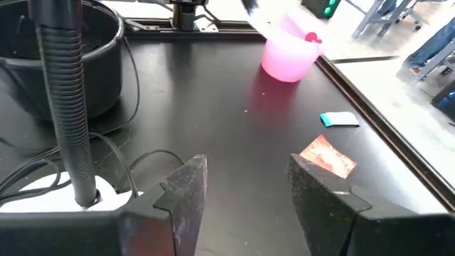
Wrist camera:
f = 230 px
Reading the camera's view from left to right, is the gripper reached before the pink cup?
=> yes
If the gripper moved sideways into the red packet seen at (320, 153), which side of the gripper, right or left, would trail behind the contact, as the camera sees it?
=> left
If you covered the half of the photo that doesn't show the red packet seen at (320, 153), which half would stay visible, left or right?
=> right
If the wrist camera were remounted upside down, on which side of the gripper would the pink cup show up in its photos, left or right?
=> left
